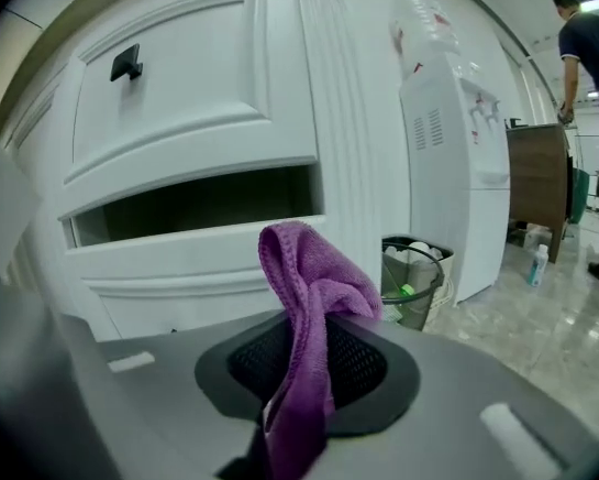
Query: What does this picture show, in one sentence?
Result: A gripper holds a purple cloth in front of white cabinets, with a water dispenser and a person off to the right.
Query: Please compare point (407, 184) and point (195, 168) and say which is nearer to the camera.
Result: point (195, 168)
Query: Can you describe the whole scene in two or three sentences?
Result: A purple cloth is held up close to the camera, in front of white panelled cabinetry with a dark open gap in it. To the right are a bin-like container, a white water dispenser and a brown piece of furniture, with a bottle standing on the shiny floor. A person in a dark top is partly visible at the upper right.
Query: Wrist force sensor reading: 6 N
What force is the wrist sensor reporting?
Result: The wrist sensor reports a force of 6 N.
Query: How far into the scene is point (320, 328), counting from the camera in cm? Digits only.
Result: 9.0
Query: Which one is less deep in the scene, the point located at (410, 275) or the cloth located at (301, 369)?
Result: cloth
Query: Guess how far point (324, 93) is from the lens. In cm, please. Digits only.
Result: 10.0
